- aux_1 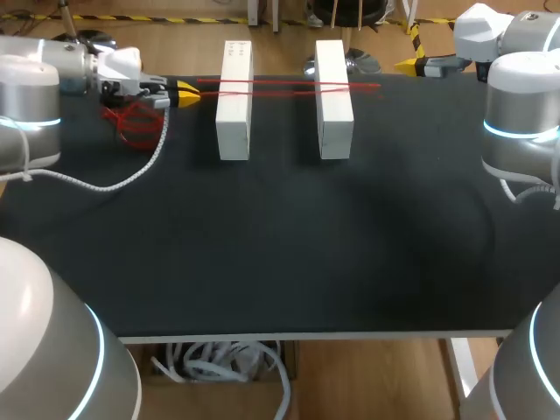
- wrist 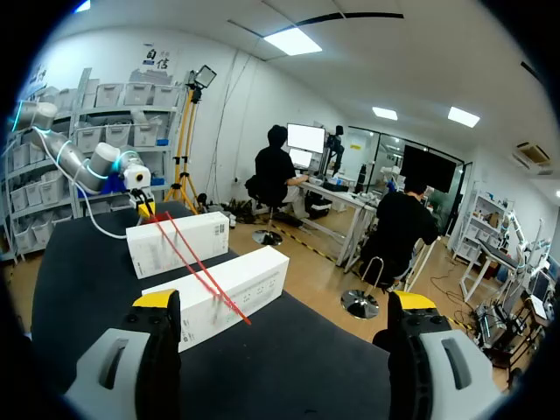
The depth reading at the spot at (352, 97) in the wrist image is 3.4 metres.
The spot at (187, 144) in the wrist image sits 1.9 metres from the camera.
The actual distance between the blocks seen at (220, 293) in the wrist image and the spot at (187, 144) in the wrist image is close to 2.3 metres.
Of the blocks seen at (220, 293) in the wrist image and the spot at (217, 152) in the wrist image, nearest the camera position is the blocks seen at (220, 293) in the wrist image.
